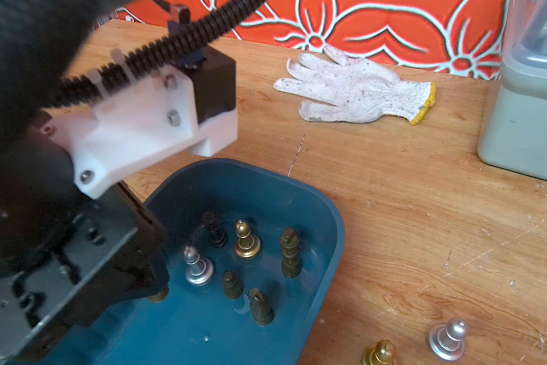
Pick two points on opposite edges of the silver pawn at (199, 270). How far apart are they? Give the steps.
True size ≈ 3.2 cm
Opposite edges: (197, 250), (201, 285)
Apparent size = √((201 − 197)² + (285 − 250)²) = 35 px
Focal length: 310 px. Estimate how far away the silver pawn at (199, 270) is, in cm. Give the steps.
Depth = focal length × true size / apparent size = 310 × 3.2 / 35 = 28.3 cm
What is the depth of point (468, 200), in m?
0.318
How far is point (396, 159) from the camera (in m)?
0.363
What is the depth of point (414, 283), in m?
0.271
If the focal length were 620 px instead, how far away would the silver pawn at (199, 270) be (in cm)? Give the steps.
Depth = focal length × true size / apparent size = 620 × 3.2 / 35 = 56.7 cm
